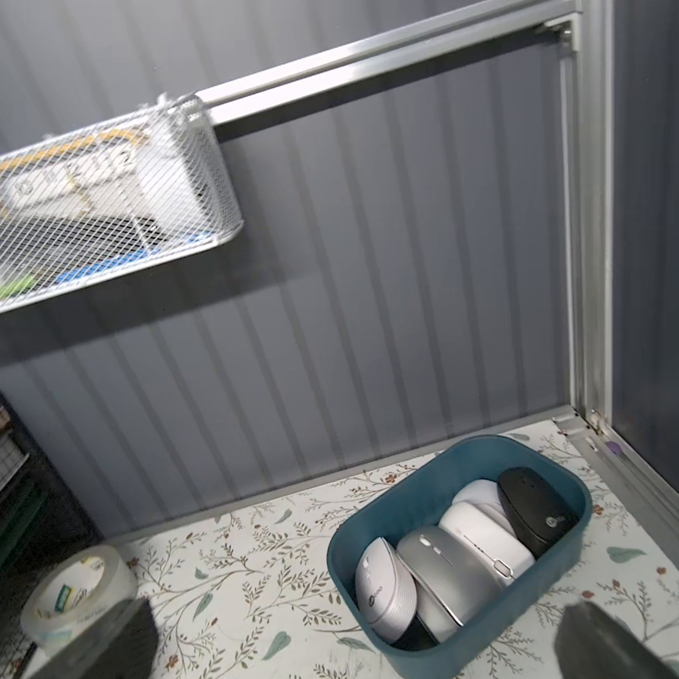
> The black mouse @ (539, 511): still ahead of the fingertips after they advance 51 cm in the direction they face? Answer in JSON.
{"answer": false}
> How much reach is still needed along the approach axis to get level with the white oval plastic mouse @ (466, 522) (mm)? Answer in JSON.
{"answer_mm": 275}
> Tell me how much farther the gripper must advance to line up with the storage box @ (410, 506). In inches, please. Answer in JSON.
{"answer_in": 12.4}
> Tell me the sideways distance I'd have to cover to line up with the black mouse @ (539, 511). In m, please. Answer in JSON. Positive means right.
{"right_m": 0.173}
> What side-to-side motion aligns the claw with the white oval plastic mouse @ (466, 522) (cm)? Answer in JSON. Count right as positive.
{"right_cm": 10.5}
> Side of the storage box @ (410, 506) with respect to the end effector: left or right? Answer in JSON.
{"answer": "right"}
